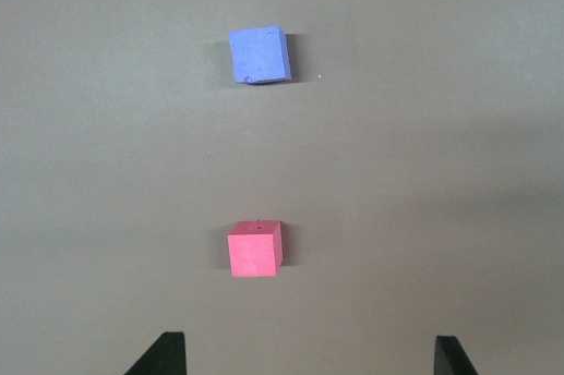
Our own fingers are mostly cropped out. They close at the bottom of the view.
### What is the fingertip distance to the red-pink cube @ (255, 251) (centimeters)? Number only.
40.2

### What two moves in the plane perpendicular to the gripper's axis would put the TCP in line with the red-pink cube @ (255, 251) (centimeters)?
left by 9.7; down by 3.9

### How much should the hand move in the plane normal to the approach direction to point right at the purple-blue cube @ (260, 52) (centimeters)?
left by 8.1; up by 20.5

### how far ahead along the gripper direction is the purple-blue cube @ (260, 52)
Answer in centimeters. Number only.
34.9

